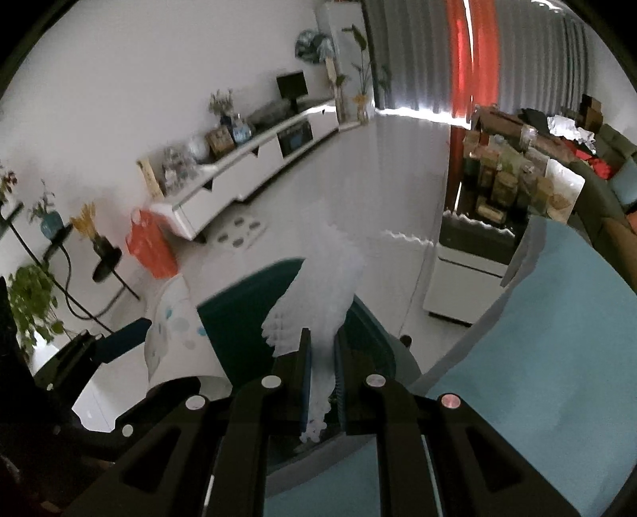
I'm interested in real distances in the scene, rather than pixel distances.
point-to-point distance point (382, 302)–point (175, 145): 164.1 centimetres
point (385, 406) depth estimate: 6.1 centimetres
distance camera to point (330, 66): 206.2 centimetres
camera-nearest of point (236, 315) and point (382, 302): point (236, 315)
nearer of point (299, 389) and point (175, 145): point (299, 389)
